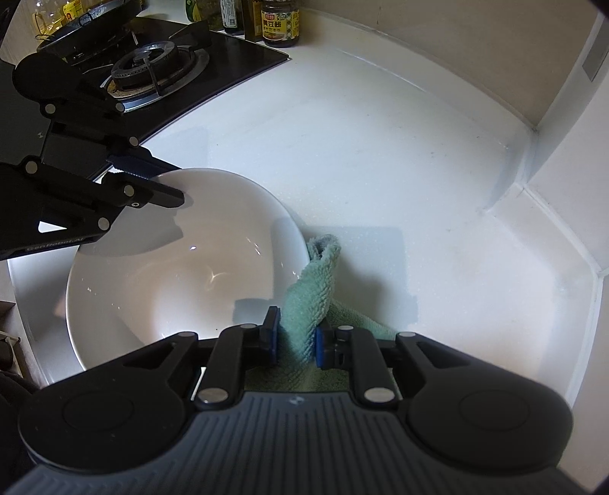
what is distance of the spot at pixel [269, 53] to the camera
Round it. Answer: About 37 cm.
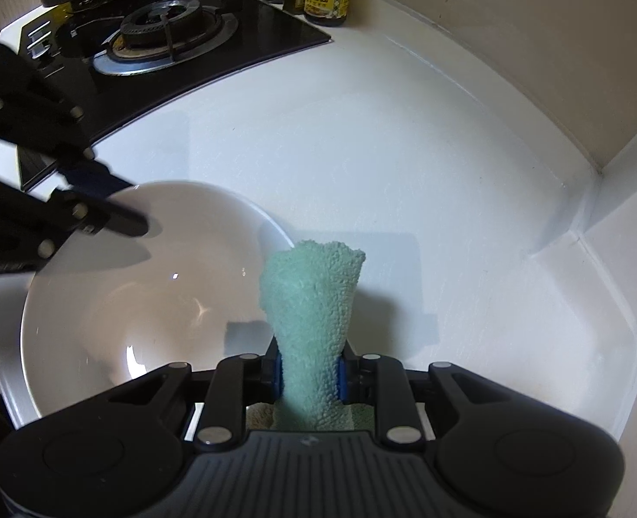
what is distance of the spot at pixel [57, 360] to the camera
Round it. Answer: About 13 cm.
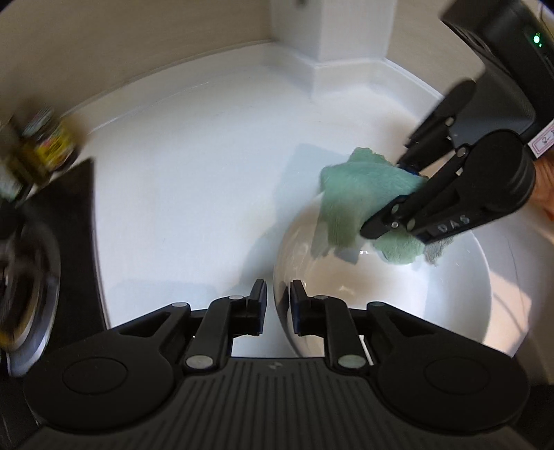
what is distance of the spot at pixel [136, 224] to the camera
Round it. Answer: About 26 cm.
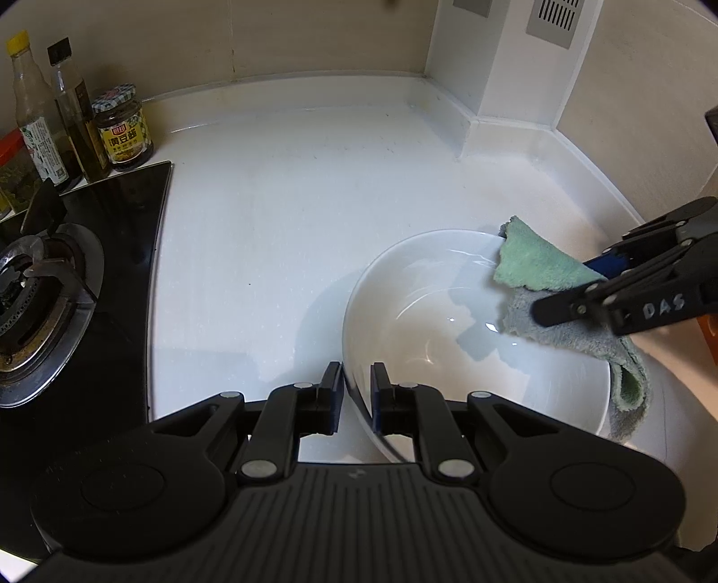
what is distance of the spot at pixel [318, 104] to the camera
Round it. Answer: About 42 cm.
